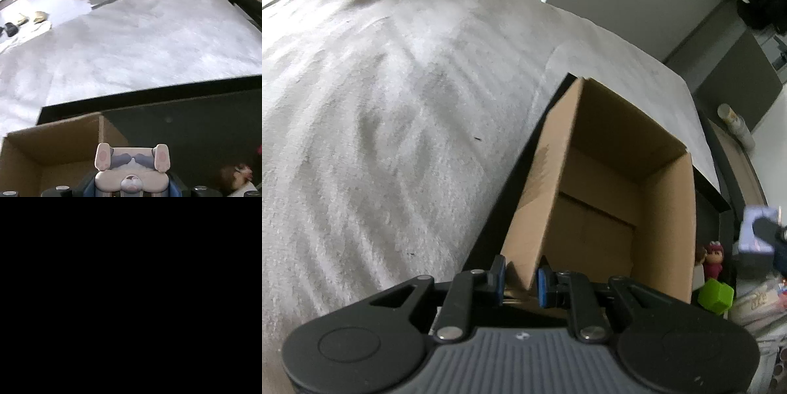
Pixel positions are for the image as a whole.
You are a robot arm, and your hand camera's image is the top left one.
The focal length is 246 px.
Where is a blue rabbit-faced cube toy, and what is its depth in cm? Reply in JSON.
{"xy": [131, 191], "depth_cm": 11.2}
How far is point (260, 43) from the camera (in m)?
0.374
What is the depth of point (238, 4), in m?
0.502
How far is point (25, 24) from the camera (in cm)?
176.1
